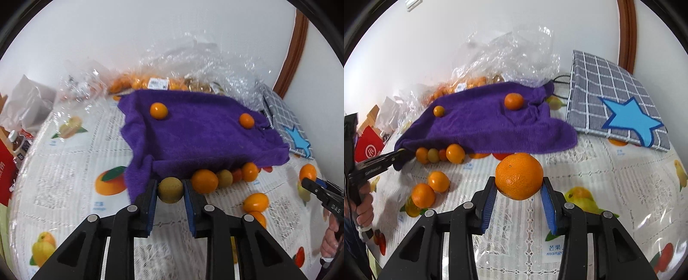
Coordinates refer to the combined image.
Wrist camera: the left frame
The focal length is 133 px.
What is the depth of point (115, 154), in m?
0.193
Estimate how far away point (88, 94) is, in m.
0.247
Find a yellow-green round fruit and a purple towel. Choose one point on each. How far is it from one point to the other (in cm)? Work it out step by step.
Yellow-green round fruit: pixel (170, 190), depth: about 10.4 cm
Purple towel: pixel (200, 134), depth: about 24.9 cm
Gap in the image plane: about 8.5 cm
Depth gap = 24.9 - 10.4 = 14.5 cm
Total distance = sqrt(gap in the image plane^2 + depth gap^2) = sqrt(8.5^2 + 14.5^2) = 16.8 cm
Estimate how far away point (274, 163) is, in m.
0.221
